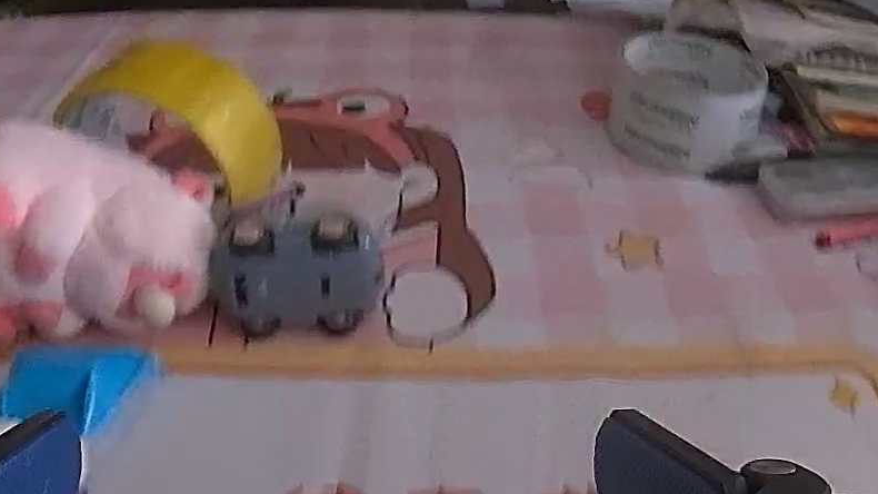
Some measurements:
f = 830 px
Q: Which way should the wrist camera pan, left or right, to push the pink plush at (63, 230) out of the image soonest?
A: right
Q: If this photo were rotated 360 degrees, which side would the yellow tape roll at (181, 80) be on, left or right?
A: left
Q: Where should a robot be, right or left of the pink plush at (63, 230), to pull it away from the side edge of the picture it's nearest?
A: right
